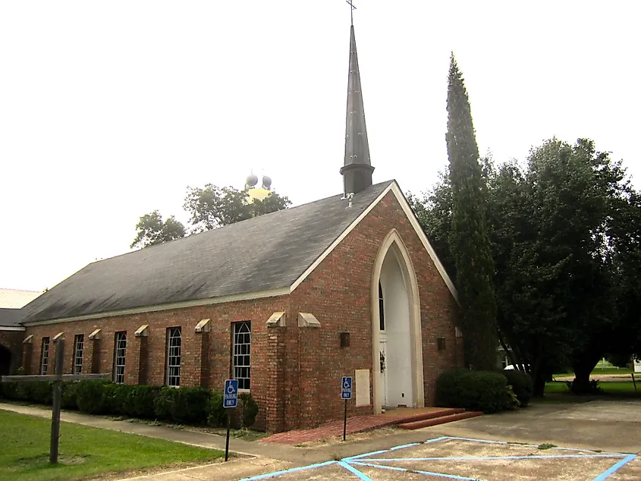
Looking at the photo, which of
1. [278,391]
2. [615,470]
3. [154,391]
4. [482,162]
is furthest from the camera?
[482,162]

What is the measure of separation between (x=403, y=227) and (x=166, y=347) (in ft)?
31.0

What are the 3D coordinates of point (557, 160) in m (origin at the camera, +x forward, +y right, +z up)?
(22.16, 9.72, 3.29)

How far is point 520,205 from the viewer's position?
23.2 meters

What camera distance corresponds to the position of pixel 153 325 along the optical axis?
65.5ft

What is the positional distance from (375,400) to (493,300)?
6.55 meters

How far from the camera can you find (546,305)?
21.2 meters

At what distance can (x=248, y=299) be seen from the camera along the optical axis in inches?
623

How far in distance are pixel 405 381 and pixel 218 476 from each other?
1047 centimetres

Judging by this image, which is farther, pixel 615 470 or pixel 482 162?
pixel 482 162

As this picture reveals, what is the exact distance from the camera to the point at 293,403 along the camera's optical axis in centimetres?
1405

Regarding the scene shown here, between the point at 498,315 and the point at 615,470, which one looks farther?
the point at 498,315

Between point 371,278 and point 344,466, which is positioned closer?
point 344,466

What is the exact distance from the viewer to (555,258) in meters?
21.8

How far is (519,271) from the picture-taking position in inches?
861

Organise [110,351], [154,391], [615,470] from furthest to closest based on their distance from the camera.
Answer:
[110,351] → [154,391] → [615,470]

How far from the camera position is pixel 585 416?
16.7 m

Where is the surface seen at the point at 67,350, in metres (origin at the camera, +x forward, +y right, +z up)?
(25.09, -11.75, -5.10)

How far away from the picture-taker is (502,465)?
9.84 meters

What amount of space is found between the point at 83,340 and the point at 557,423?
1949 centimetres

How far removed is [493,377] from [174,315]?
36.2 feet

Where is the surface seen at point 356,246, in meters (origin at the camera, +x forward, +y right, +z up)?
(17.17, 1.16, -0.18)

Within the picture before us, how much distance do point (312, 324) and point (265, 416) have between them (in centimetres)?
273
